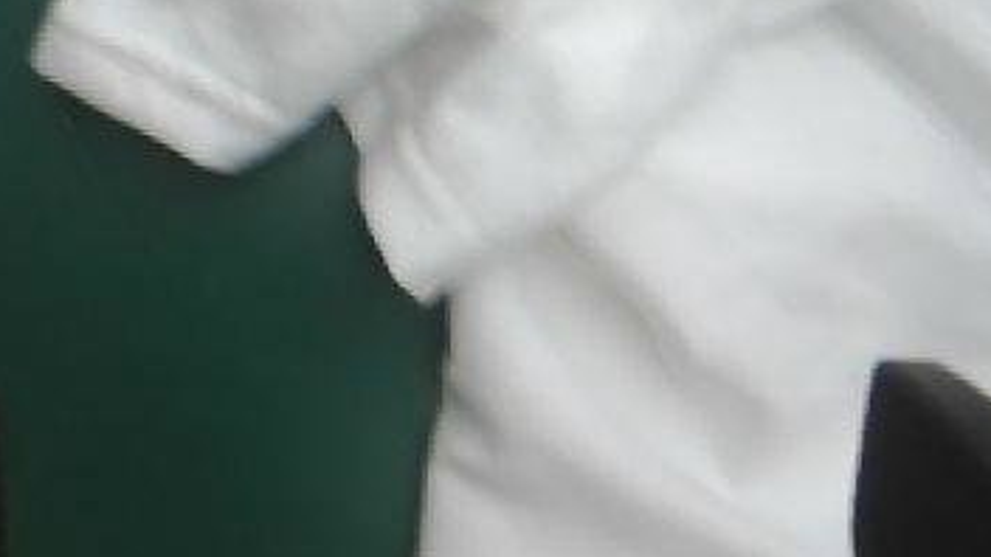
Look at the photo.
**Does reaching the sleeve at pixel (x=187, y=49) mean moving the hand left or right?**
left

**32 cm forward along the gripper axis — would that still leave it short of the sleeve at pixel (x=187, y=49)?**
no

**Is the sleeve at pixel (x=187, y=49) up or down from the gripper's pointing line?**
down

